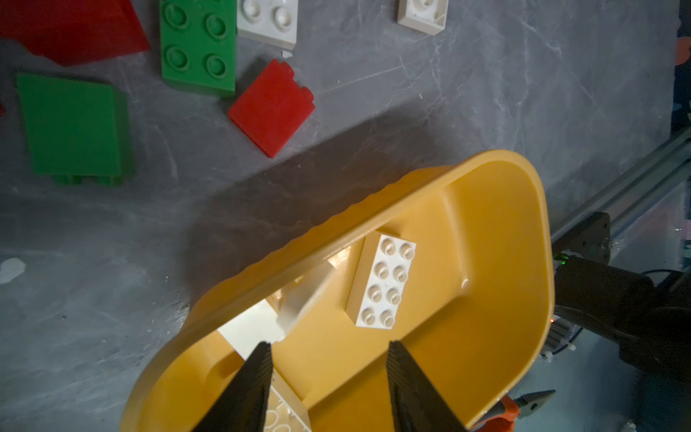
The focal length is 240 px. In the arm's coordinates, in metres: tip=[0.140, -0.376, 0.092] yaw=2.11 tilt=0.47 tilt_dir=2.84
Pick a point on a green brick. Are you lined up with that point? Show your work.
Green brick: at (198, 23)
Spot straight below the gripper: (297, 290)
Error right in the picture ≈ -0.044 m
Error up in the picture ≈ 0.131 m
Picture right, in the arm's axes = (cos(yaw), sin(yaw)) = (cos(2.11), sin(2.11)) = (-0.513, 0.858)
Picture up, in the arm's axes = (-sin(yaw), cos(yaw)) = (-0.858, -0.513)
Move = error right × picture right + error up × picture up = -0.044 × (-0.513, 0.858) + 0.131 × (-0.858, -0.513) = (-0.090, -0.105) m
Target = tip + move = (0.140, -0.376) + (-0.090, -0.105) = (0.050, -0.481) m
Length of the move = √((-0.090)² + (-0.105)²) = 0.138 m
Lined up (within 0.02 m)? 0.138 ≥ 0.02, so no
